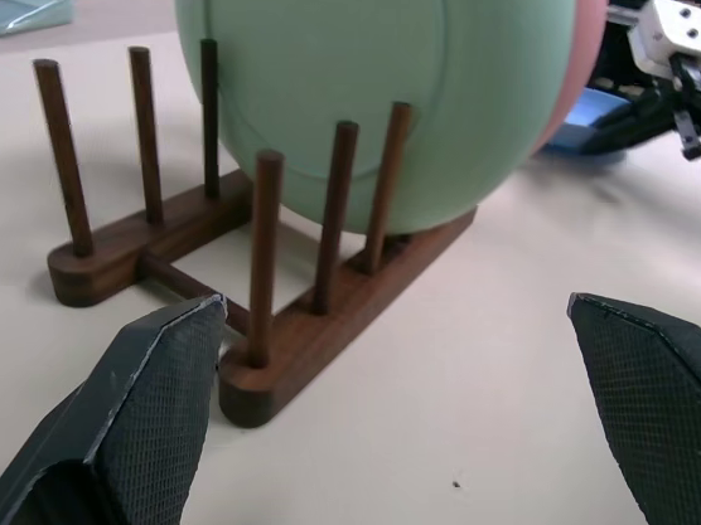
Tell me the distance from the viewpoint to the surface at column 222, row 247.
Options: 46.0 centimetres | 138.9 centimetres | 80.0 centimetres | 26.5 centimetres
26.5 centimetres
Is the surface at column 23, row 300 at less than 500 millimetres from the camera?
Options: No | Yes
Yes
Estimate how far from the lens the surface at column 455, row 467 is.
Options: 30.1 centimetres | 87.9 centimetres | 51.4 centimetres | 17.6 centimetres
17.6 centimetres
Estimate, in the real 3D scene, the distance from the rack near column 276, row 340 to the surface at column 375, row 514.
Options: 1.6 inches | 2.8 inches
2.8 inches
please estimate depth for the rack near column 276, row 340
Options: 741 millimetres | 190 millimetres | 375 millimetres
190 millimetres
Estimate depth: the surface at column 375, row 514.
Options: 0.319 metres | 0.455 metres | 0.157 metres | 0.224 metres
0.157 metres
